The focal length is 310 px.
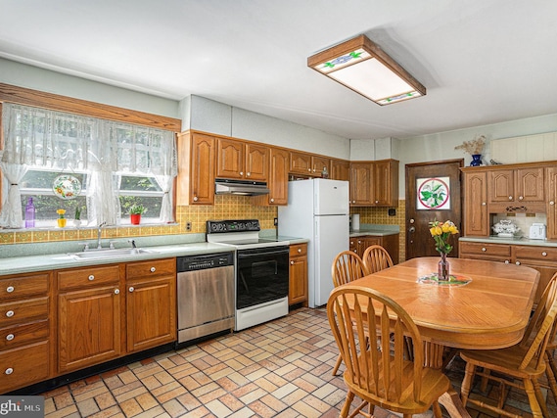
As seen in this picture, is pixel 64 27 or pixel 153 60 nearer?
pixel 64 27

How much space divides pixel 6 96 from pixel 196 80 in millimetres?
1507

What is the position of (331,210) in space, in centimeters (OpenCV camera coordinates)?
(72, 3, 422)

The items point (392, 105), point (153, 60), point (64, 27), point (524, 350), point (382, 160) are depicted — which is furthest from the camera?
point (382, 160)

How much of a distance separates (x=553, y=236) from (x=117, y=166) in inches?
198

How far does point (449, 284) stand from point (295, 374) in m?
1.37

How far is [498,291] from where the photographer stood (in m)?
2.04

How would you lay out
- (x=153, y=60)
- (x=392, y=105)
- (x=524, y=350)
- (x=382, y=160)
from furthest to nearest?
(x=382, y=160) > (x=392, y=105) > (x=153, y=60) > (x=524, y=350)

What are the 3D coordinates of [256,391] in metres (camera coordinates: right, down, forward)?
(-0.15, 1.32, 2.26)

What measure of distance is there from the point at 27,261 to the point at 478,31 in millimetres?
3649

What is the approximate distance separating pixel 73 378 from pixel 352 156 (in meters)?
4.73

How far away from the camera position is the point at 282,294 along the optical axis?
379 centimetres

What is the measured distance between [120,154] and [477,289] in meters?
3.39

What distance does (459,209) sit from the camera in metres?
4.82

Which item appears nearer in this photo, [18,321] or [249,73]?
[18,321]

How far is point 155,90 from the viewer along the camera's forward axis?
3.31 meters

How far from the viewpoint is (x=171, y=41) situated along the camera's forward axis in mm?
2312

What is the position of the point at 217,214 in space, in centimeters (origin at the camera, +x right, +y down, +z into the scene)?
(-75, 7, 391)

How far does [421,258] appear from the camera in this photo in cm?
332

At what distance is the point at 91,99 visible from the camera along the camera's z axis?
9.92ft

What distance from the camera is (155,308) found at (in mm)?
2820

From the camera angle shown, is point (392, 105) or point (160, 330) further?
point (392, 105)

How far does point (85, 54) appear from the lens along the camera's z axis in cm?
252
